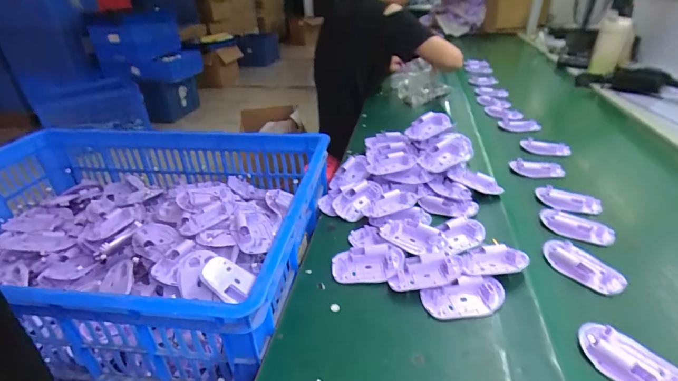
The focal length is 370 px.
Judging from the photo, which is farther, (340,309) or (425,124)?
(425,124)

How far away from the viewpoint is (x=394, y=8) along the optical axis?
2.957ft

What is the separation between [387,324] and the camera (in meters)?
0.418

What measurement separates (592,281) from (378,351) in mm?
291

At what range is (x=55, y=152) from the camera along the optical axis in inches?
31.18

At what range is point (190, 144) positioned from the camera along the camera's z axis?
745 mm

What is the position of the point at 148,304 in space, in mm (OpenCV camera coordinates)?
(-192, 116, 369)

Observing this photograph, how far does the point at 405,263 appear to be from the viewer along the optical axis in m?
0.482

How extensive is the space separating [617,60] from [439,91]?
55.5 centimetres

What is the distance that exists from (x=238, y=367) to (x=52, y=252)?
1.348 feet

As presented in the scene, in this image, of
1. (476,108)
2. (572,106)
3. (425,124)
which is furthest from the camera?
(572,106)

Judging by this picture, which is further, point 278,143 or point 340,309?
point 278,143

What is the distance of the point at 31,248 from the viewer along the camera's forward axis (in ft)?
1.970

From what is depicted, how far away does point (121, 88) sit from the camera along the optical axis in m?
2.292

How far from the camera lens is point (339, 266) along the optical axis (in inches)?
19.54

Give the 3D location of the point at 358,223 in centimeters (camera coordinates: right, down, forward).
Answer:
(3.1, 5.3, 58.3)

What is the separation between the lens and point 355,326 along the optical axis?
1.392 ft

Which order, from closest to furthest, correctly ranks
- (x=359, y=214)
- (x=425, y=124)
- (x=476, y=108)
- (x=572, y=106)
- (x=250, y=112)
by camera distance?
(x=359, y=214)
(x=425, y=124)
(x=476, y=108)
(x=572, y=106)
(x=250, y=112)

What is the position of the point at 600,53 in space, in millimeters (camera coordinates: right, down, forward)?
(789, -414, 1102)

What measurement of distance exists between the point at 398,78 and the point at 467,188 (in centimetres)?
57.8

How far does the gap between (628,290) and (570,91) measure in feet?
2.881

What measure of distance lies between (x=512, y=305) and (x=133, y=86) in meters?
2.520

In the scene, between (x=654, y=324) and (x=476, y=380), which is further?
(x=654, y=324)
